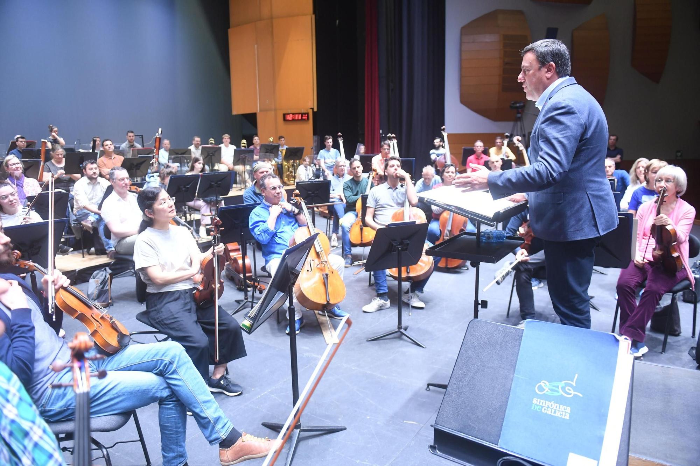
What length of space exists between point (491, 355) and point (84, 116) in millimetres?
13120

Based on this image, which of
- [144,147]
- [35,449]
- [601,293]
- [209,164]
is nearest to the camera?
[35,449]

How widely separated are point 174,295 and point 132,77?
11916 millimetres

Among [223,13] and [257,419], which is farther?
[223,13]

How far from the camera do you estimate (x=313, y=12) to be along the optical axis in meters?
13.5

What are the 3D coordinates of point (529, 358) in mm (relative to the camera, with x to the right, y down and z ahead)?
(616, 431, 1671)

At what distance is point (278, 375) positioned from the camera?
3.50m

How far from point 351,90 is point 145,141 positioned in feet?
19.9

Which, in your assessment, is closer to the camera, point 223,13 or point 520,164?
point 520,164

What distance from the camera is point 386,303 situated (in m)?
4.80

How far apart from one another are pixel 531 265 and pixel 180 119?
12.6 metres

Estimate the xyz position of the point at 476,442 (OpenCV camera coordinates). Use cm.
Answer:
(42, 69, 161)

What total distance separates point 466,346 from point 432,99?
1135 centimetres

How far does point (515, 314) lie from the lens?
453 centimetres

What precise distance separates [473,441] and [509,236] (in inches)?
66.1

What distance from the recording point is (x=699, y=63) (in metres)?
10.9

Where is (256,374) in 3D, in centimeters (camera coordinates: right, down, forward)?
(-68, 103, 353)

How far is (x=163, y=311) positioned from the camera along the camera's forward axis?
10.00ft

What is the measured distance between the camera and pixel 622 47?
1119 centimetres

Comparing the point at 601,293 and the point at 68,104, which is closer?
the point at 601,293

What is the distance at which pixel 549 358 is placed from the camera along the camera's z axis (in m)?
1.63

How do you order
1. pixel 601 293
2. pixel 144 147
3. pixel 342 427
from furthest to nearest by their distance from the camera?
pixel 144 147 > pixel 601 293 > pixel 342 427

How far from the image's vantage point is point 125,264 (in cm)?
500
